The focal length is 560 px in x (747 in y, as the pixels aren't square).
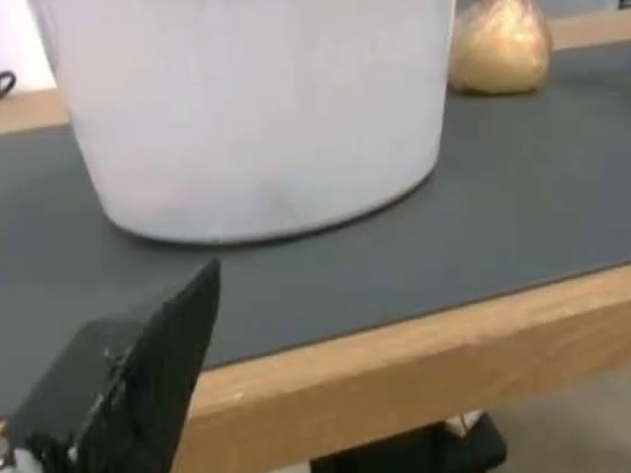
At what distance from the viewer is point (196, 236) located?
0.253m

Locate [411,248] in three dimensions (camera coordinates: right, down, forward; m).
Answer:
(0.042, 0.004, 0.238)

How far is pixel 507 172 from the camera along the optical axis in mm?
296

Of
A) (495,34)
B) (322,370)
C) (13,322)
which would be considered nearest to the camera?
(322,370)

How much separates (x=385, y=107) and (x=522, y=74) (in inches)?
8.59

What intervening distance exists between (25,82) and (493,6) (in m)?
0.669

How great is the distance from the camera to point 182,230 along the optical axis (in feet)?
0.831

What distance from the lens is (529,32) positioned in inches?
16.84

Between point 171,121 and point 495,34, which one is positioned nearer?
point 171,121

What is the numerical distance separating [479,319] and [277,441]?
0.077 meters

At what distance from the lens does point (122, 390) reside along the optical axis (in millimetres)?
92

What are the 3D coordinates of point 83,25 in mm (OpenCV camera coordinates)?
(-87, -60, 228)

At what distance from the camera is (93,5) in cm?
22.1

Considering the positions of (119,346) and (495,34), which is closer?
(119,346)

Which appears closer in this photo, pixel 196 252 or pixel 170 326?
pixel 170 326

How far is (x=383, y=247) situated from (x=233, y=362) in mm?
82

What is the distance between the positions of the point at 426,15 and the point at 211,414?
0.536ft

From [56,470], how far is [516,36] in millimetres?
420

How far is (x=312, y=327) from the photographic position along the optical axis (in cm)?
19.9

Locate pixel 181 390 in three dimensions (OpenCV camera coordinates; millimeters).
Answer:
(-26, 23, 112)

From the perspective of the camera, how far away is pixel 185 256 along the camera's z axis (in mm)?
257

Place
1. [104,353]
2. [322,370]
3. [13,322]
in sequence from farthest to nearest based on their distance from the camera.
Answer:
1. [13,322]
2. [322,370]
3. [104,353]

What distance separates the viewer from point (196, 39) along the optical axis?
8.54 inches
